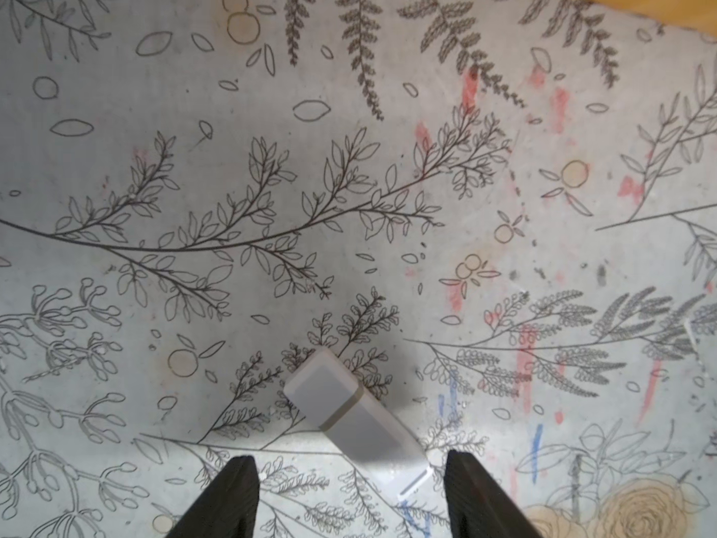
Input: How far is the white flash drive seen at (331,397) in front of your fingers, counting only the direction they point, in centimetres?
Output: About 1.4 cm along the axis.
